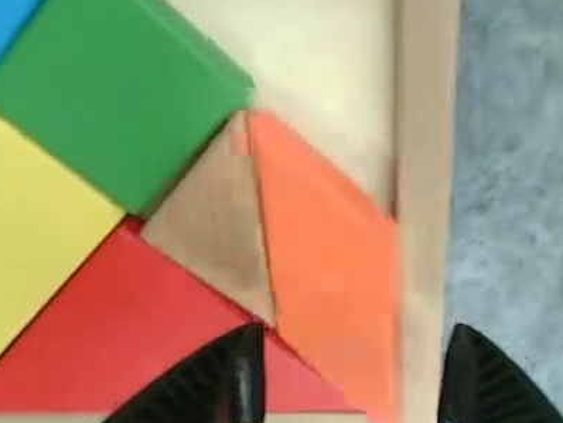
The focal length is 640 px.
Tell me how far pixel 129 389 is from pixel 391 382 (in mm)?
59

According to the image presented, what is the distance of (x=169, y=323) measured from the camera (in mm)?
136

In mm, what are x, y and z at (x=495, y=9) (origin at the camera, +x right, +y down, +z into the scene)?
(38, -36, 112)

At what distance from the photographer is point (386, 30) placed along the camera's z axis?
111 mm

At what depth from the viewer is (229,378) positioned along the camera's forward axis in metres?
0.109

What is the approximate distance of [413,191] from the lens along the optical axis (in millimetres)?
119

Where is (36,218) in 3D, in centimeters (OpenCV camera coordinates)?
(-4.8, 0.1, 12.8)

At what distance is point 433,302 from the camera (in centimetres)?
12.9

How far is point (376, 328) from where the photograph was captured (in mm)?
132

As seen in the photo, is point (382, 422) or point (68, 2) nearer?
point (68, 2)

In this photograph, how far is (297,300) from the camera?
0.130 metres

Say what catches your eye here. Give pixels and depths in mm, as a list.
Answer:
- red triangle [129,345]: 139 mm
- small tan triangle [215,231]: 125 mm
- green square [113,95]: 116 mm

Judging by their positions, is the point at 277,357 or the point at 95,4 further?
the point at 277,357

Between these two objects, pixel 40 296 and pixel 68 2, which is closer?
pixel 68 2

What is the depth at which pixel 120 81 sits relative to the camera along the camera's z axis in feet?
0.376

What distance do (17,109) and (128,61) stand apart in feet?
0.075

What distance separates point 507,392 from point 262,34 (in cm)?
7.3
